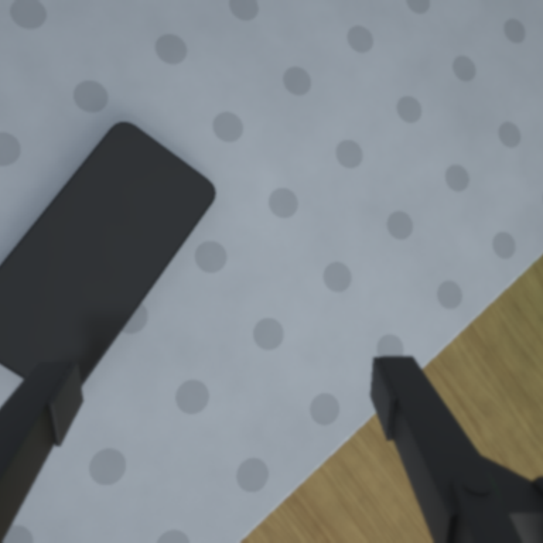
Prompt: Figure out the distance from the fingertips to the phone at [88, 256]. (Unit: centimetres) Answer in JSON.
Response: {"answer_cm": 17.6}

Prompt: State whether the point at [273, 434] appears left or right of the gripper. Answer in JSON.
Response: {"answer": "right"}

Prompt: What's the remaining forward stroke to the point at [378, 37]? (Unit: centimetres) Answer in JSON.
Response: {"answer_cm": 27.7}

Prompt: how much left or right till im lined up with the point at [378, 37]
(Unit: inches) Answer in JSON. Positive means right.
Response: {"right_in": 3.8}

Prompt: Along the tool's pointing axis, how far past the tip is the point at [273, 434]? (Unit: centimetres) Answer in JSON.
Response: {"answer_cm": 13.9}

